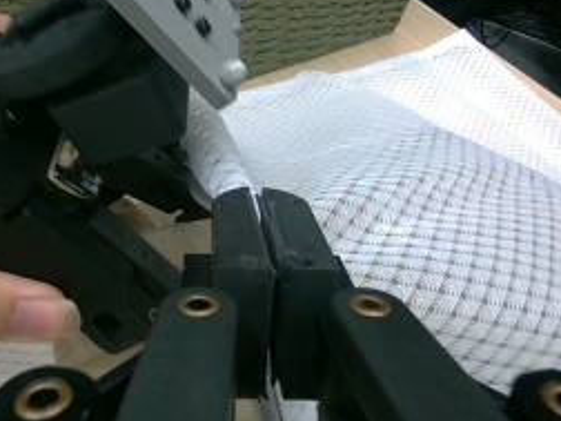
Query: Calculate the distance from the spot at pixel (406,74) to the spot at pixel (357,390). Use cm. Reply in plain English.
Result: The estimated distance from the spot at pixel (357,390) to the spot at pixel (406,74) is 39.7 cm.
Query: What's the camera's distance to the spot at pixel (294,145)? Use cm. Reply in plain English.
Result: From the viewpoint of this photo, the spot at pixel (294,145) is 34.2 cm away.
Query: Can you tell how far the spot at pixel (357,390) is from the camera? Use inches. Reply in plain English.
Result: From the viewpoint of this photo, the spot at pixel (357,390) is 2.5 in away.
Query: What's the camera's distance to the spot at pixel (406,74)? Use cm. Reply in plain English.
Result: Relative to the camera, the spot at pixel (406,74) sits at a depth of 42.4 cm.
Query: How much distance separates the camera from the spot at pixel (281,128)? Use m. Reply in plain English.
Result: The depth of the spot at pixel (281,128) is 0.354 m.
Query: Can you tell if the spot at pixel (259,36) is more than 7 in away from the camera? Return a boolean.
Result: True
